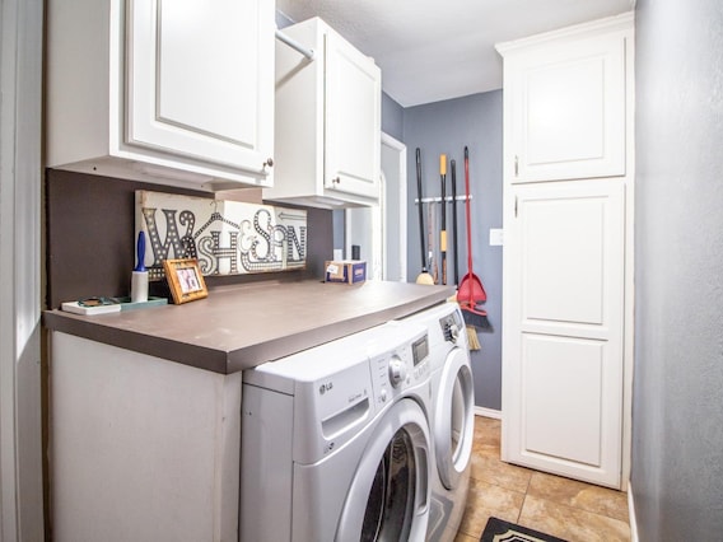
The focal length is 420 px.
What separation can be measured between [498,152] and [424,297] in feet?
6.04

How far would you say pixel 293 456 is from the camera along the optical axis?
28.6 inches

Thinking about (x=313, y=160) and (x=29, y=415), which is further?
(x=313, y=160)

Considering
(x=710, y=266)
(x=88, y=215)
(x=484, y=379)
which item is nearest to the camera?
(x=710, y=266)

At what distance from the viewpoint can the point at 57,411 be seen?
1092mm

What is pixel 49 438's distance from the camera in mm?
1114

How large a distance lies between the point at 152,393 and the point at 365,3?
6.30 ft

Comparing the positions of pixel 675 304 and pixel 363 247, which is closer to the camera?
pixel 675 304

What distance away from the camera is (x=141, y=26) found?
0.97 m

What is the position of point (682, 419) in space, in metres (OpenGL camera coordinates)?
(0.68, -0.31, -0.91)

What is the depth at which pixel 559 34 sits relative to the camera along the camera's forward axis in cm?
216

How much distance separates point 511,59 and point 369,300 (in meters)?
1.70

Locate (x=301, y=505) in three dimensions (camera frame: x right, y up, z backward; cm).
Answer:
(-11, -41, -72)

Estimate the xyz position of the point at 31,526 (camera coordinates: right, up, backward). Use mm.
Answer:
(-895, -691, -1086)

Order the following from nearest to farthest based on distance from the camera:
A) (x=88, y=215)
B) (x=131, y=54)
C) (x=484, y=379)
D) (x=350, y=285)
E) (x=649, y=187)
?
(x=131, y=54), (x=88, y=215), (x=649, y=187), (x=350, y=285), (x=484, y=379)

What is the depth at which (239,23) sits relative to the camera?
1.27m

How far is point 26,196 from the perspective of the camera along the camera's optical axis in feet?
3.44

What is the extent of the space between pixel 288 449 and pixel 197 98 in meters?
0.95

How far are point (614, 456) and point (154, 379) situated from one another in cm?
220

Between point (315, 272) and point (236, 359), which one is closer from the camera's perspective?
point (236, 359)

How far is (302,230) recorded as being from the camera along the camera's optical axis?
208 centimetres

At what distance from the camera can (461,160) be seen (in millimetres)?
3120

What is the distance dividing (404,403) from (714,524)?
1.92 ft
